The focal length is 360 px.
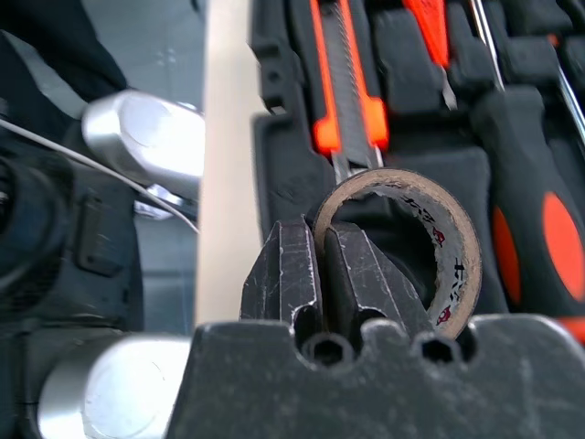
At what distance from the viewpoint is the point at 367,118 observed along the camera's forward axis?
0.462 ft

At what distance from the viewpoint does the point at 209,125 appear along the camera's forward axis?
178mm

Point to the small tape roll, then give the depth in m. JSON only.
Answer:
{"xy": [429, 229], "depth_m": 0.109}

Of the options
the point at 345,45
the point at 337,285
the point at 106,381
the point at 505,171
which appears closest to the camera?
the point at 337,285

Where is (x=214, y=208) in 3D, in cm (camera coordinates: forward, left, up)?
(16.2, 3.5, 0.3)

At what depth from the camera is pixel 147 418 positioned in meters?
0.254

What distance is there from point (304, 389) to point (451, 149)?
0.366 feet

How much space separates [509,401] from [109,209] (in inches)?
13.01

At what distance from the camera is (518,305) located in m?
0.112

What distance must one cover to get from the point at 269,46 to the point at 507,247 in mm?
117

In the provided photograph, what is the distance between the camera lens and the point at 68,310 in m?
0.274

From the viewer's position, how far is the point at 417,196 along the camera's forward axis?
103 mm

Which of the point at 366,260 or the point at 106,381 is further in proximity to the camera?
the point at 106,381

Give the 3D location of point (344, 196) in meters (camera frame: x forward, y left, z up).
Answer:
(0.101, -0.015, 0.005)

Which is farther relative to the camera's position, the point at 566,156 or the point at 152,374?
the point at 152,374

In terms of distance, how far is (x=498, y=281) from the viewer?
0.371 ft

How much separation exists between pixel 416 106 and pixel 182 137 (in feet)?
0.935

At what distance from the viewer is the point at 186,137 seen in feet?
1.238
